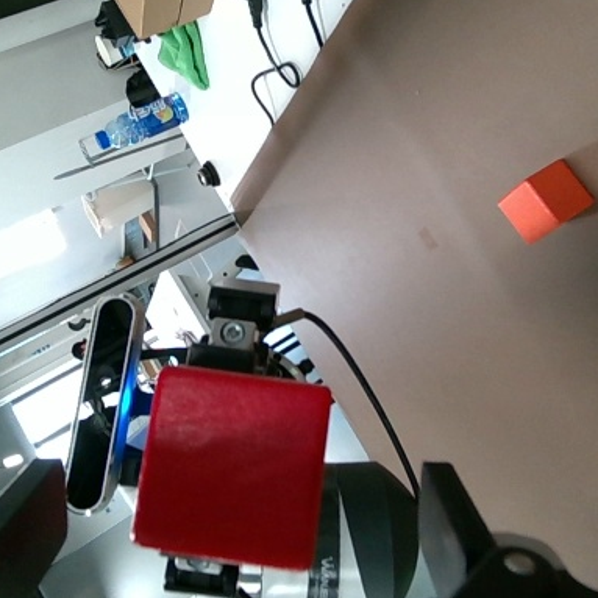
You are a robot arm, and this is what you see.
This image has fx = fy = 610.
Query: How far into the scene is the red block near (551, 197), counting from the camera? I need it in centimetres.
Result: approx. 52.1 centimetres
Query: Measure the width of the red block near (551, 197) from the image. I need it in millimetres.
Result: approx. 67 millimetres
